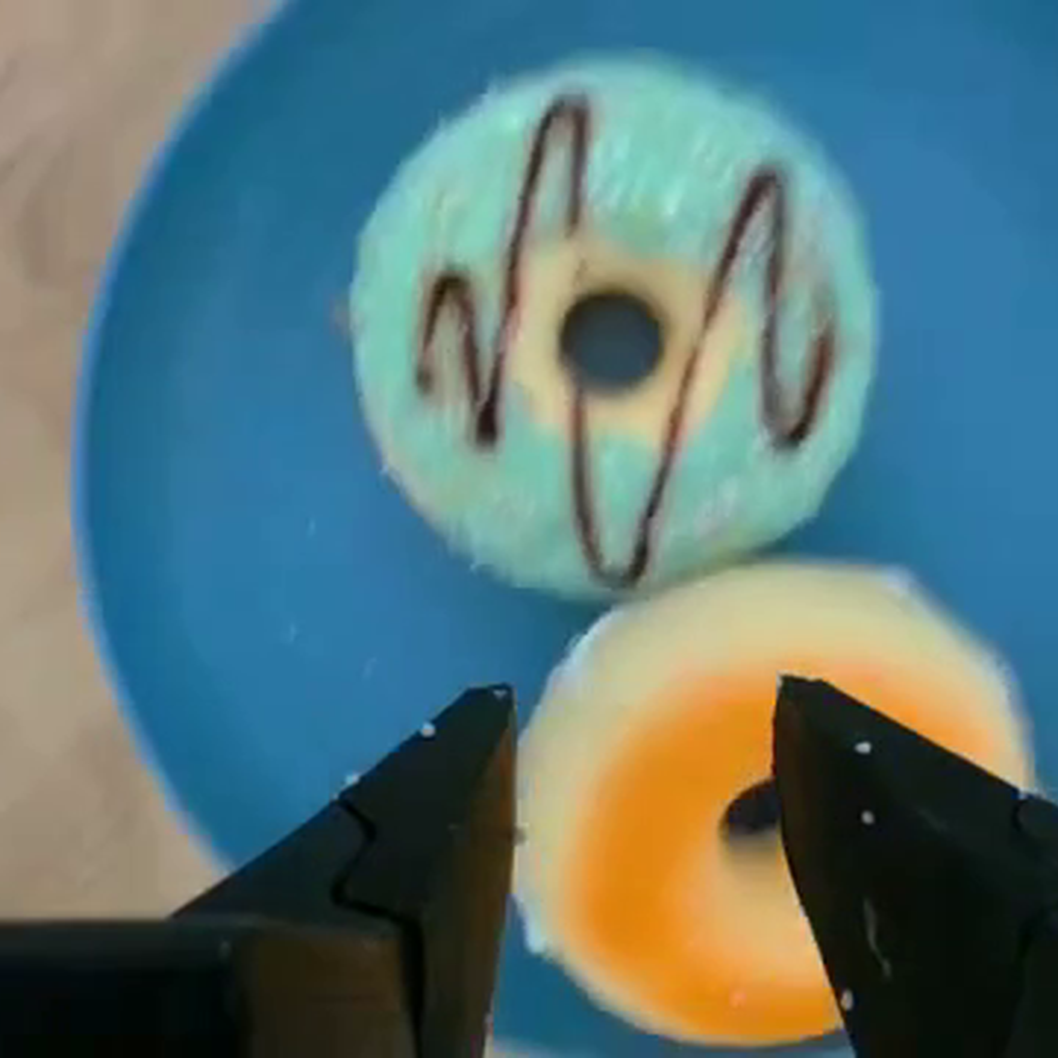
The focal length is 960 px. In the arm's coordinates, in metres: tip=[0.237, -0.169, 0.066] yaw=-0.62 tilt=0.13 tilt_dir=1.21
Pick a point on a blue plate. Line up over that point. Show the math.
Blue plate: at (251, 589)
Spot straight below the gripper: (623, 601)
Error right in the image ≈ -0.072 m
Error up in the image ≈ -0.008 m
Image right, in the arm's axes = (cos(yaw), sin(yaw)) = (cos(-0.62), sin(-0.62)) = (0.814, -0.581)
Image up, in the arm's axes = (-sin(yaw), cos(yaw)) = (0.581, 0.814)
Move = error right × image right + error up × image up = -0.072 × (0.814, -0.581) + (-0.008) × (0.581, 0.814) = (-0.063, 0.035) m
New position = tip + move = (0.237, -0.169) + (-0.063, 0.035) = (0.174, -0.134) m
Length of the move = √((-0.063)² + 0.035²) = 0.072 m
Lined up before the move (within 0.02 m)? 0.072 ≥ 0.02, so no
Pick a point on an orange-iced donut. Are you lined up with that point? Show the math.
Orange-iced donut: at (733, 809)
Spot straight below the gripper: (623, 601)
Error right in the image ≈ 0.018 m
Error up in the image ≈ -0.032 m
Image right, in the arm's axes = (cos(yaw), sin(yaw)) = (cos(-0.62), sin(-0.62)) = (0.814, -0.581)
Image up, in the arm's axes = (-sin(yaw), cos(yaw)) = (0.581, 0.814)
Move = error right × image right + error up × image up = 0.018 × (0.814, -0.581) + (-0.032) × (0.581, 0.814) = (-0.004, -0.037) m
New position = tip + move = (0.237, -0.169) + (-0.004, -0.037) = (0.233, -0.206) m
Length of the move = √((-0.004)² + (-0.037)²) = 0.037 m
Lined up (within 0.02 m)? 0.037 ≥ 0.02, so no
